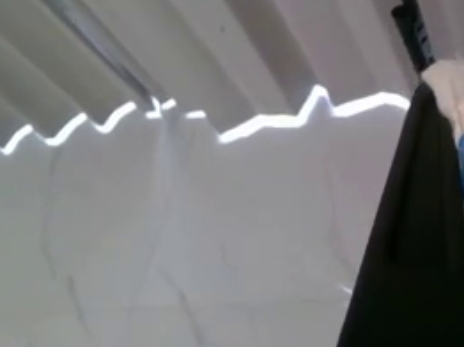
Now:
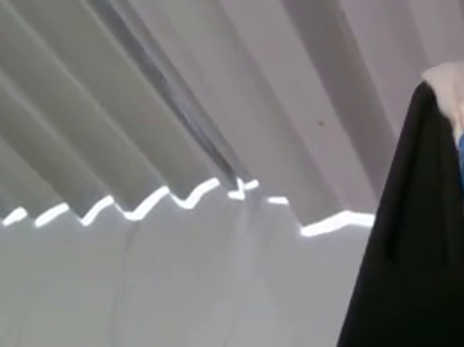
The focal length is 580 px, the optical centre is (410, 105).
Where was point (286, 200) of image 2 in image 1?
[203, 114]
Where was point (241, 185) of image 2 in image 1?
[158, 104]
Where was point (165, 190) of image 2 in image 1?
[83, 116]
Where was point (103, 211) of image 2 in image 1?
[23, 139]
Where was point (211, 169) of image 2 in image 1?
[126, 92]
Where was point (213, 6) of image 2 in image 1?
out of view
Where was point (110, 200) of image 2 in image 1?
[29, 129]
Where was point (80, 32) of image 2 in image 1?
out of view
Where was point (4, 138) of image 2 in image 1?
out of view
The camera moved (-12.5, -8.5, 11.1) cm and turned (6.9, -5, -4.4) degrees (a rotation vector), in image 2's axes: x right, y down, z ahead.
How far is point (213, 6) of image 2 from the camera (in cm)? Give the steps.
Match in image 1: out of view, so can't triangulate
Depth by eye ≈ 120.1 cm
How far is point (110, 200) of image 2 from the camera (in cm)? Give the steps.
Match in image 1: (29, 129)
Lens distortion: small
Corrected for the turn = (29, 129) rotated by (-6.9, 5, 4.4) degrees = (91, 170)
Shift in y = 170 - 200 = -30 px
Pixels from centre = 170 - 105 = 65 px
Depth = (focal length · move down - pixels from centre · move ahead) / shift = (580 · (-8.5) - 65 · 11.1) / (-30) = (-4930 - 721.5) / (-30) = -5651.5 / (-30) = 188.4 cm
